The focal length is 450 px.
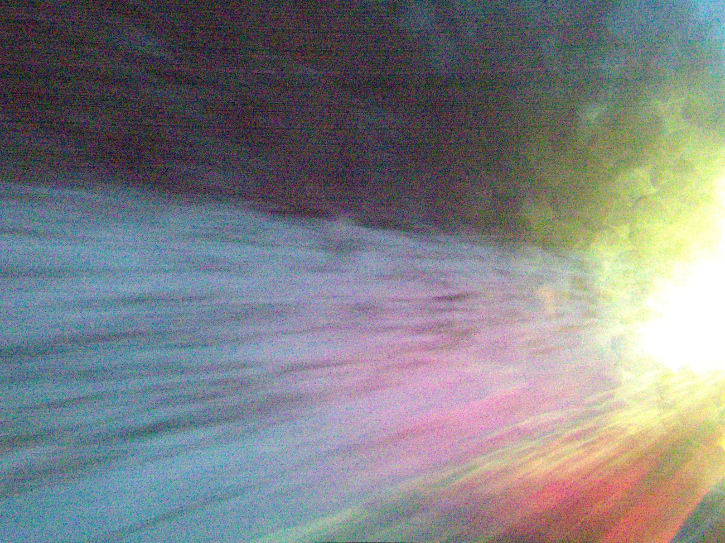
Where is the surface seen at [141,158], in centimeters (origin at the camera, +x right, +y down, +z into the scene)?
(-279, -138, 568)

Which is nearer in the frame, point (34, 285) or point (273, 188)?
point (34, 285)

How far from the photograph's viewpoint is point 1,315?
3.33 meters

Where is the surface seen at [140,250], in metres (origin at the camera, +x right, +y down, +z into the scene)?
(-2.22, -0.20, 4.51)

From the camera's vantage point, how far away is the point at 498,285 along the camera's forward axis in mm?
7574

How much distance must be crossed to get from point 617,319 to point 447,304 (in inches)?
194

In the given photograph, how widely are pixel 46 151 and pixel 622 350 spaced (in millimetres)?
8773

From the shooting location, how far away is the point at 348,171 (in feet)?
30.0

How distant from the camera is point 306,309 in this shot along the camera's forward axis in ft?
16.1

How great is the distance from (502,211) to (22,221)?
9.05 meters

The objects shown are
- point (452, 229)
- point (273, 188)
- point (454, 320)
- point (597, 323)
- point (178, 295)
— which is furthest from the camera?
point (452, 229)

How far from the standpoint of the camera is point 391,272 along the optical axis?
21.1 feet

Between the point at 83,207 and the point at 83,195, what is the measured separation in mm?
214

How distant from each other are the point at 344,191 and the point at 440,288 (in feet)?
8.69

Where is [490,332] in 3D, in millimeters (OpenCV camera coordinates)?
(1851, 846, 6477)

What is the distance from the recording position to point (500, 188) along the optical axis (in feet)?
40.1

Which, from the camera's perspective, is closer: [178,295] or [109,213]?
[178,295]

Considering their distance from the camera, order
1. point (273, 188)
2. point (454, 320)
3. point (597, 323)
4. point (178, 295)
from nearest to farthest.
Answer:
1. point (178, 295)
2. point (454, 320)
3. point (273, 188)
4. point (597, 323)

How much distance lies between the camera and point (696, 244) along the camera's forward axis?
24.4 m

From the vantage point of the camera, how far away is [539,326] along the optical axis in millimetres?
7294

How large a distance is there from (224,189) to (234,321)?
261 cm

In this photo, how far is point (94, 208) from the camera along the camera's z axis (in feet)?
15.6

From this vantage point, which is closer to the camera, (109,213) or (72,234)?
(72,234)
